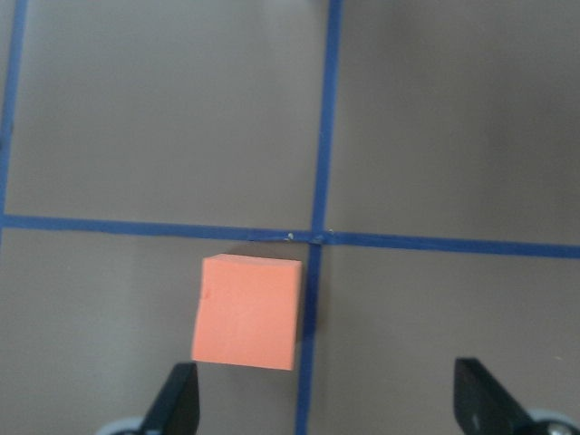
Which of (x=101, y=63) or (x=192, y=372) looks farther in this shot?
(x=101, y=63)

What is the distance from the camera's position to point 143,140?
0.310 m

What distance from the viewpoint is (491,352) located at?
0.297m

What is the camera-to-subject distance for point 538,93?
1.002 ft

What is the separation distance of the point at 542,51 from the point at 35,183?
0.385 m

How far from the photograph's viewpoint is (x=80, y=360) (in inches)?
11.90

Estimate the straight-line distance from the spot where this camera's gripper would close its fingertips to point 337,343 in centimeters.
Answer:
14.4

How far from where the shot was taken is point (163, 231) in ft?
1.003

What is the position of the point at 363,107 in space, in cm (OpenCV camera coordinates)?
(5.3, -8.2, 30.8)

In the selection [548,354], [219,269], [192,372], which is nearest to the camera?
[192,372]

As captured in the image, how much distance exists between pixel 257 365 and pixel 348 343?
0.082 meters

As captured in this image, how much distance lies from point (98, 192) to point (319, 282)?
174 millimetres

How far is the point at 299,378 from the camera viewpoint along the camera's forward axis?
0.298 m

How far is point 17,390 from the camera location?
11.89 inches

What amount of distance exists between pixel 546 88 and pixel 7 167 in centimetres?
40.1

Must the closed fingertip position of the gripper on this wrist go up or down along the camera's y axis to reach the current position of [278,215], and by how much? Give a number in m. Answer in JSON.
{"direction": "up", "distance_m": 0.060}

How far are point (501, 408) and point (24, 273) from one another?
317mm

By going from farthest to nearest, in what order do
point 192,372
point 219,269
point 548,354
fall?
point 548,354 > point 219,269 > point 192,372

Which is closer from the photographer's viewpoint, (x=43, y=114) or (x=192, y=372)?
(x=192, y=372)

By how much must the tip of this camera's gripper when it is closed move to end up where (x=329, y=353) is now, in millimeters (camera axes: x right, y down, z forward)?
(15, 38, 138)

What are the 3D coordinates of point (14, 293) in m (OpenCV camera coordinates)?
(-0.202, 0.054, 0.306)

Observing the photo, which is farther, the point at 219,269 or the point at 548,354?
the point at 548,354

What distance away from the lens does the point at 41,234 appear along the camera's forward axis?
30.8cm

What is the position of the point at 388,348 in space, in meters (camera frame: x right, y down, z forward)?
(0.069, 0.092, 0.298)

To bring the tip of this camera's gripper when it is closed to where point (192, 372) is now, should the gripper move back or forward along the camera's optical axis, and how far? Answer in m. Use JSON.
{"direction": "back", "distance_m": 0.021}

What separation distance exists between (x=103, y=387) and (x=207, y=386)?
75 mm

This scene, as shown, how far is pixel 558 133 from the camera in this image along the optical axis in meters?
0.304
